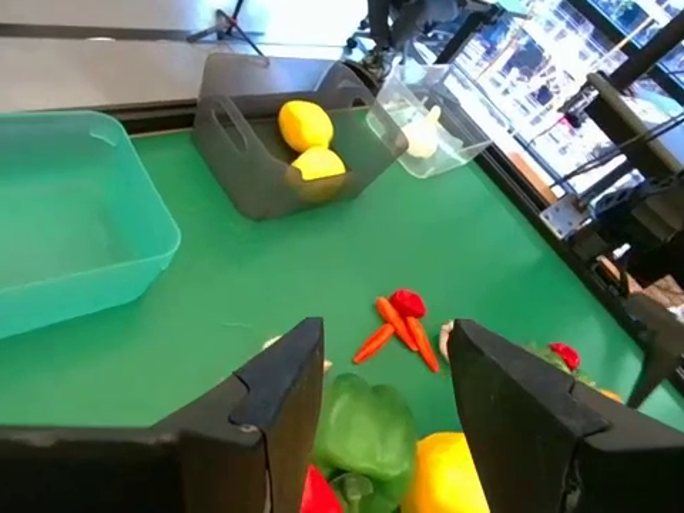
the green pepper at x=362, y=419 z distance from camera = 11 in
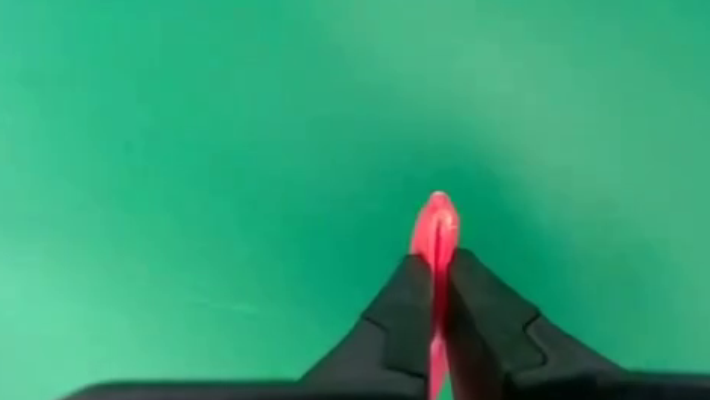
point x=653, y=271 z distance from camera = 5 in
